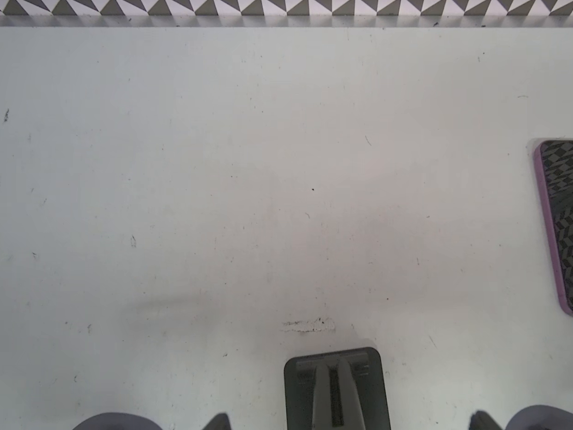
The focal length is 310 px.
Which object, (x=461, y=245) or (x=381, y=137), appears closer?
(x=461, y=245)

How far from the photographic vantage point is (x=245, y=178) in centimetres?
28.5

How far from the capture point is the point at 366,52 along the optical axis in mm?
325

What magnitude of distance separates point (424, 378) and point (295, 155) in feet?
0.661

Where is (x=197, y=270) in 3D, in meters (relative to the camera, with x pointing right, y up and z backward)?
(-0.068, -0.043, -0.257)

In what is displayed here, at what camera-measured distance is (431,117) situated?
288 mm

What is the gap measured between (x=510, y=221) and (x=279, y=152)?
8.22 inches

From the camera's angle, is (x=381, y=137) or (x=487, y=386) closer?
(x=487, y=386)

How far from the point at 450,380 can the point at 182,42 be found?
0.382 m

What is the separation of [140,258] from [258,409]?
0.144 m

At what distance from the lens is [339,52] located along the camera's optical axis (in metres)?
0.329

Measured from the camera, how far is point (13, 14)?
409 mm

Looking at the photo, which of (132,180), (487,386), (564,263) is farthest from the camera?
(132,180)

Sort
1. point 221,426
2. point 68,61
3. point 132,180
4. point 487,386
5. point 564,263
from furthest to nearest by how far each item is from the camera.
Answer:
1. point 68,61
2. point 132,180
3. point 564,263
4. point 487,386
5. point 221,426

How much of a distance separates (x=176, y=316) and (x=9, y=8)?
378 millimetres

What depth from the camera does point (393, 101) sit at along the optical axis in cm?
30.0

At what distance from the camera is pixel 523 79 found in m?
0.294

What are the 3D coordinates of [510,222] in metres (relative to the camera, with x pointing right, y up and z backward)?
(0.192, -0.005, -0.241)

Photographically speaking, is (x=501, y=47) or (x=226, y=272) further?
(x=501, y=47)

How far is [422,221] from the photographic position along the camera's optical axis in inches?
9.85

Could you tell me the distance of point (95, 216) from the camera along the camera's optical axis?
0.940 feet

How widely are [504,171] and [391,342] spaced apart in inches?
7.05

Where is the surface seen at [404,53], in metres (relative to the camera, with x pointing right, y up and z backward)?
(0.123, 0.153, -0.319)
